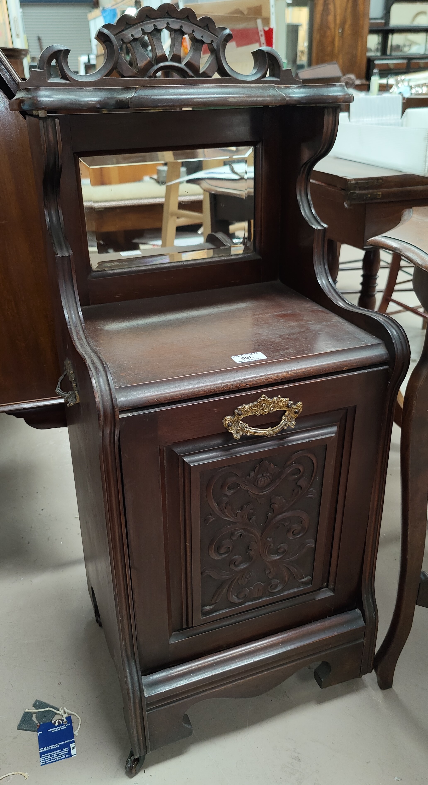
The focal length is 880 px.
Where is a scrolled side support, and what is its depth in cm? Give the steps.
Position in the image: (104, 446)
Edges: (48, 116), (142, 757)
Apparent size = sqrt((142 - 48)^2 + (757 - 116)^2) = 648 px
Actual size: about 87.3 cm
Distance = focal length * actual size / apparent size = 880 * 87.3 / 648 = 118.6 cm
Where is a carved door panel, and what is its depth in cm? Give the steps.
Position in the image: (248, 514)
Edges: (137, 637), (385, 368)
Apparent size = sqrt((385 - 137)^2 + (637 - 368)^2) = 366 px
Actual size: about 51.7 cm
Distance = focal length * actual size / apparent size = 880 * 51.7 / 366 = 124.3 cm
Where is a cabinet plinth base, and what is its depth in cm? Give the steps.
Position in the image: (251, 671)
Edges: (147, 709), (364, 629)
Apparent size = sqrt((364 - 147)^2 + (709 - 629)^2) = 231 px
Actual size: about 34.8 cm
Distance = focal length * actual size / apparent size = 880 * 34.8 / 231 = 132.6 cm
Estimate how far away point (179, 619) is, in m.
1.266
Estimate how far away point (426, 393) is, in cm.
120.8
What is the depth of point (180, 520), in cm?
119.5
